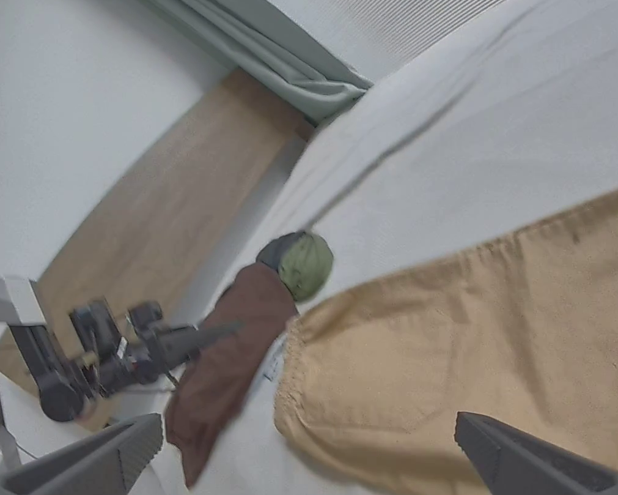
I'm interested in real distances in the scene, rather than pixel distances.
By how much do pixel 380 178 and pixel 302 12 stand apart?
0.962m

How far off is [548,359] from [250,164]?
1.195 metres

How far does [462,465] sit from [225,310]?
1.710 ft

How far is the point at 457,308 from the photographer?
0.272m

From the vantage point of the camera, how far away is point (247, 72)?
4.381ft

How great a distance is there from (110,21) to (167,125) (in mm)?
590

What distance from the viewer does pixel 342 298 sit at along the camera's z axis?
369mm

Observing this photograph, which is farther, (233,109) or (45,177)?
(233,109)

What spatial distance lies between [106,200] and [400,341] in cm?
100.4

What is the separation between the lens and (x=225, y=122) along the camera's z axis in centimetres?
121.9

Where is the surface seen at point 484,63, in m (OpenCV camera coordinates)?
(0.366, -0.387, 0.560)

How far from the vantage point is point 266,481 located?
0.323 meters

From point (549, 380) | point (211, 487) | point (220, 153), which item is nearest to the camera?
point (549, 380)

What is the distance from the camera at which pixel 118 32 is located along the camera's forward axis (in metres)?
1.062

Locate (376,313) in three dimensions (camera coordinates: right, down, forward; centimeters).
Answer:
(7.5, 7.2, 33.9)

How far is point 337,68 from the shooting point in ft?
3.916

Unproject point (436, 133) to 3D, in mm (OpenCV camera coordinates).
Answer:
(229, -205, 531)

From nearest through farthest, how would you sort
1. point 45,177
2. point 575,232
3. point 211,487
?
point 575,232, point 211,487, point 45,177

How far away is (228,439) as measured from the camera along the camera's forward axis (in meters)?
0.441

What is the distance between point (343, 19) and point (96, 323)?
127.8 cm

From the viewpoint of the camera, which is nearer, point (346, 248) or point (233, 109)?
point (346, 248)

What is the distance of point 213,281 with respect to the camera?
42.35 inches

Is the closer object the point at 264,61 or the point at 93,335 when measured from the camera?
the point at 93,335
